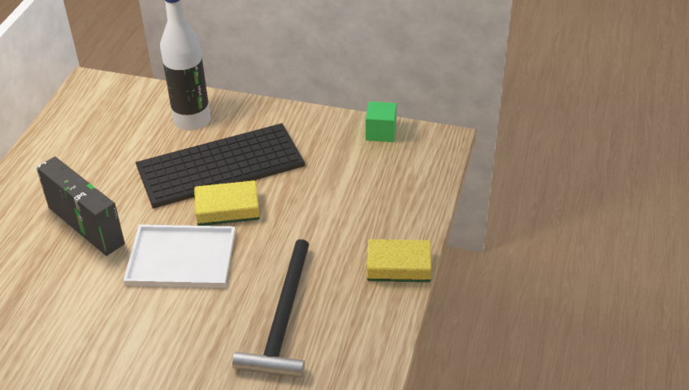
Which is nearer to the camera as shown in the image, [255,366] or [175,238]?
[255,366]

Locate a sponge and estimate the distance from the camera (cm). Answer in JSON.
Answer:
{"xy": [226, 203], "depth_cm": 177.5}

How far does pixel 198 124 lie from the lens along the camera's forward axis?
197.6 cm

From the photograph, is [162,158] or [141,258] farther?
[162,158]

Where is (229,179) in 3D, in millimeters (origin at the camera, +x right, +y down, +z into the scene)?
(-217, -28, 1850)

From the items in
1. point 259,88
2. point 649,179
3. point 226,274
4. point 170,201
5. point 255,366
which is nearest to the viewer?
point 255,366

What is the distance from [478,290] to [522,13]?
1.36m

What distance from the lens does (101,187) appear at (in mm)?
1862

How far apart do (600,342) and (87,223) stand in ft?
4.50

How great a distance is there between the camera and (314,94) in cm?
249.1

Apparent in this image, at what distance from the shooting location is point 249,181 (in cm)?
181.7

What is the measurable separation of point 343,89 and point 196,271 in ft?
2.93

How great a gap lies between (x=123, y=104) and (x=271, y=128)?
334 mm

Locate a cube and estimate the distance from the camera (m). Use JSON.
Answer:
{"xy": [380, 121], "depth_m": 1.909}

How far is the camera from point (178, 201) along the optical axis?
182.6 centimetres

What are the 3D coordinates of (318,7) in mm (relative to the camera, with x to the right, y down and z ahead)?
(-60, -440, 2308)

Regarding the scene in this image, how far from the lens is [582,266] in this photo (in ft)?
8.74

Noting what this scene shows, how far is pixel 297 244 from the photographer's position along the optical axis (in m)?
1.71

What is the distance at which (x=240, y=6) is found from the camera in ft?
7.76
